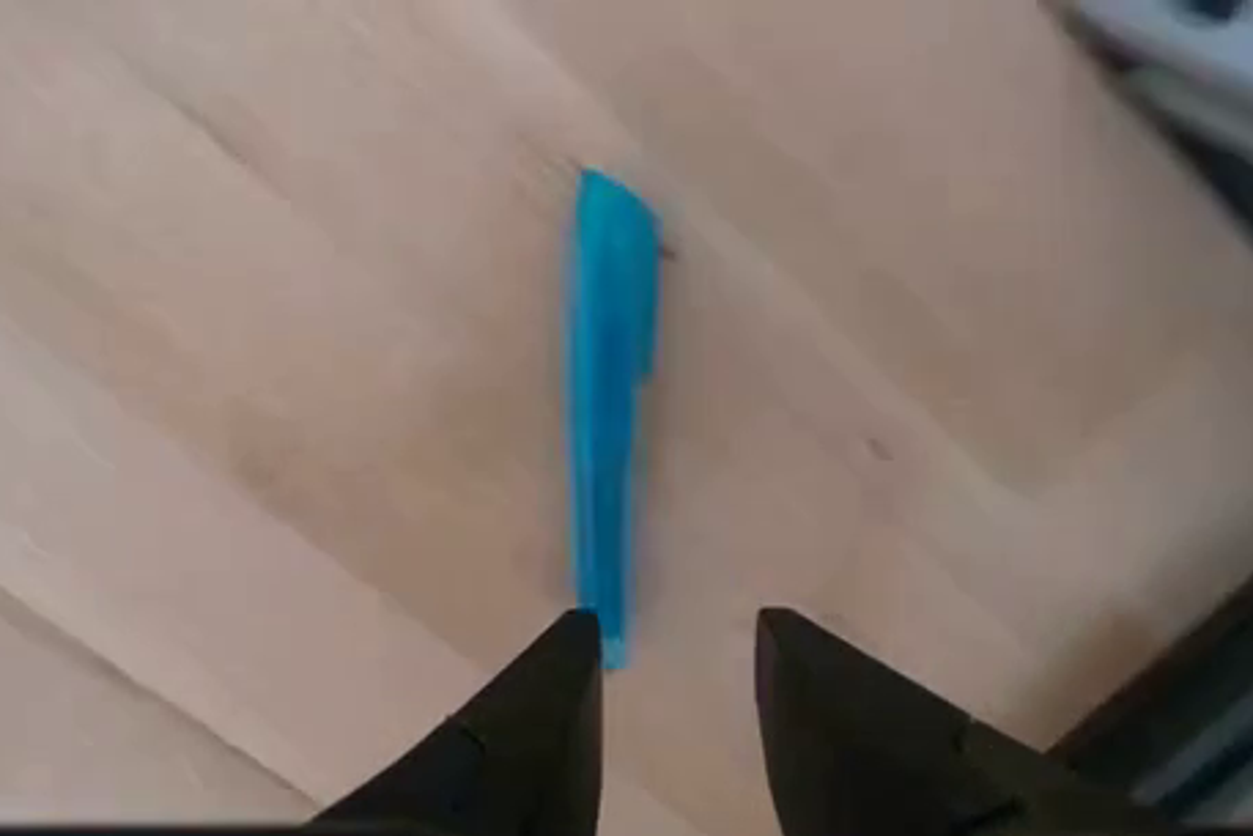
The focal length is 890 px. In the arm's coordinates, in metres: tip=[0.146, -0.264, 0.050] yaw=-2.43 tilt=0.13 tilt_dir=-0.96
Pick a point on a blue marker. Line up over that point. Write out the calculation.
Blue marker: pixel (612, 385)
Where the gripper would land: (656, 534)
Error right in the picture ≈ -0.008 m
Error up in the picture ≈ 0.028 m
Picture right, in the arm's axes = (cos(yaw), sin(yaw)) = (cos(-2.43), sin(-2.43)) = (-0.757, -0.653)
Picture up, in the arm's axes = (-sin(yaw), cos(yaw)) = (0.653, -0.757)
Move = error right × picture right + error up × picture up = -0.008 × (-0.757, -0.653) + 0.028 × (0.653, -0.757) = (0.024, -0.016) m
Target = tip + move = (0.146, -0.264) + (0.024, -0.016) = (0.170, -0.280) m
Length of the move = √(0.024² + (-0.016)²) = 0.029 m
Lined up before the move (within 0.02 m)? 0.029 ≥ 0.02, so no
